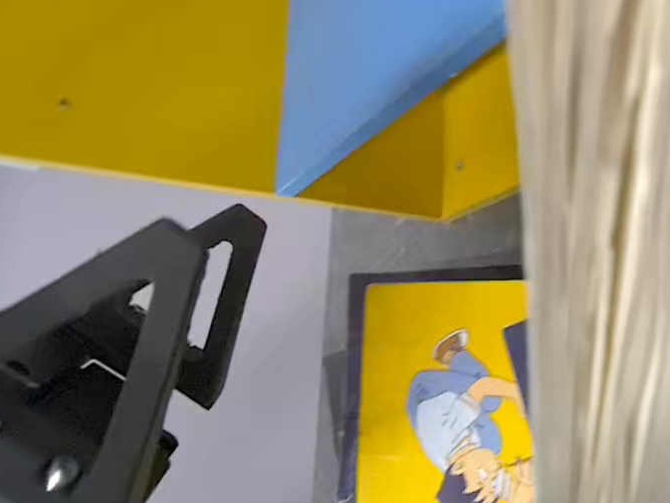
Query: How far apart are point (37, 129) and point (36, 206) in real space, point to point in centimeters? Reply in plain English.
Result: My estimate is 35.5 cm.
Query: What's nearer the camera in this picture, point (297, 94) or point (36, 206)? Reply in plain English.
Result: Point (297, 94) sits closer.
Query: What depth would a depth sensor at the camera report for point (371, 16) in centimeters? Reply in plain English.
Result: I'd estimate 38.1 cm.
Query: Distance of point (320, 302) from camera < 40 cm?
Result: No
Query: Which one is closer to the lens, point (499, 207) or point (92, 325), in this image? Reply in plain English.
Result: Point (92, 325) is nearer the lens.
